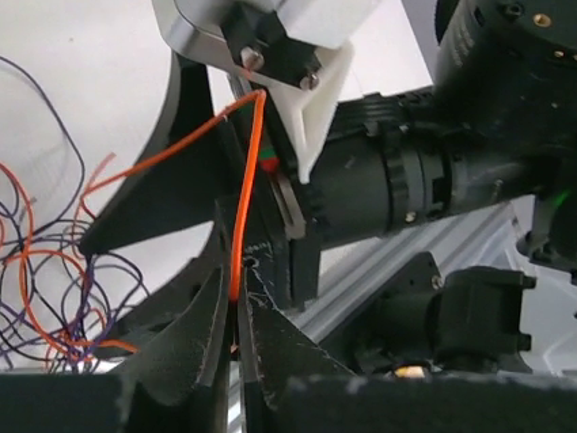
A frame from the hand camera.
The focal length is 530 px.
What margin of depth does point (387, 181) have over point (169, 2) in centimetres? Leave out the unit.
5.2
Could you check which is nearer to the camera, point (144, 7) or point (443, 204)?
point (443, 204)
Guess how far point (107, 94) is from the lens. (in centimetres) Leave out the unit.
38.0
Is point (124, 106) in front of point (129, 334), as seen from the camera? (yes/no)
no
